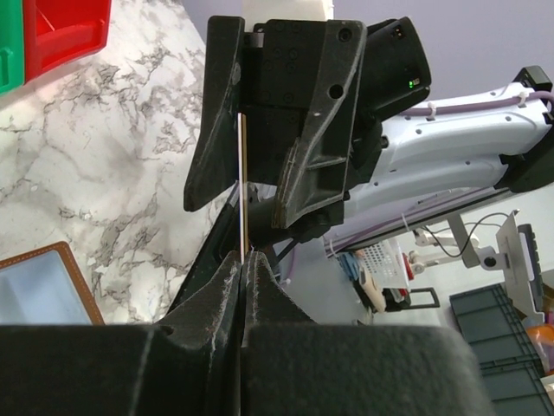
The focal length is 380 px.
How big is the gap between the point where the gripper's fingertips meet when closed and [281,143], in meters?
0.112

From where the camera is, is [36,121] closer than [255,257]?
No

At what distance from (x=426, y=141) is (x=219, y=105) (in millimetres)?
246

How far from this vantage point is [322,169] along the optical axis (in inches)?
8.92

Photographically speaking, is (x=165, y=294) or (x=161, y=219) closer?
(x=165, y=294)

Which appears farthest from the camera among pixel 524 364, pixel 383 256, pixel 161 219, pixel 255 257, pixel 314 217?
pixel 524 364

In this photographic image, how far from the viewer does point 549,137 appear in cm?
38.2

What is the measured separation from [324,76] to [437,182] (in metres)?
0.289

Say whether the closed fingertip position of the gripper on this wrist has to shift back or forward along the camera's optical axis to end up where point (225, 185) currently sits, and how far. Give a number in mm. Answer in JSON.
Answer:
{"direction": "forward", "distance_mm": 69}

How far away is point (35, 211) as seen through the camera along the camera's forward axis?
0.257 metres

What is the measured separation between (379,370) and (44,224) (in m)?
0.286

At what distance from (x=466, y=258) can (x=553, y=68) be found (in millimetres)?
410

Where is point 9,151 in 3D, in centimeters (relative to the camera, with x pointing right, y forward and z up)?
(-18.8, 25.5, 4.0)

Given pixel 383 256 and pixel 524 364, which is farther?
pixel 524 364

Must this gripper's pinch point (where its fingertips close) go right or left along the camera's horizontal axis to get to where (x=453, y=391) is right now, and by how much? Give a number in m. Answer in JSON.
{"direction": "right", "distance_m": 0.026}

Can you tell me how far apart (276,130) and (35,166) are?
181mm

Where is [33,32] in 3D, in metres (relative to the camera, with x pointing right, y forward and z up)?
(-0.160, 0.240, 0.115)

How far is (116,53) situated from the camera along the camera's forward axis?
16.23 inches

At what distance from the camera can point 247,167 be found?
0.248m

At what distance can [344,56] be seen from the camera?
204mm

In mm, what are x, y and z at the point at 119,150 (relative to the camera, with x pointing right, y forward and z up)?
(-153, 358, 56)

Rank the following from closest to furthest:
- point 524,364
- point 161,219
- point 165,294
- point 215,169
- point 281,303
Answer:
point 281,303 < point 215,169 < point 165,294 < point 161,219 < point 524,364

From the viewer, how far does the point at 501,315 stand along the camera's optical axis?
260.8cm

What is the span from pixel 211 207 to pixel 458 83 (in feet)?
1.623

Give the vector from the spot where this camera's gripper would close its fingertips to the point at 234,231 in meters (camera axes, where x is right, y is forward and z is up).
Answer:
(-0.044, 0.343, -0.011)

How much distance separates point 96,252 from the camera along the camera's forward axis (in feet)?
0.953

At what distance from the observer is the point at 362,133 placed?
338mm
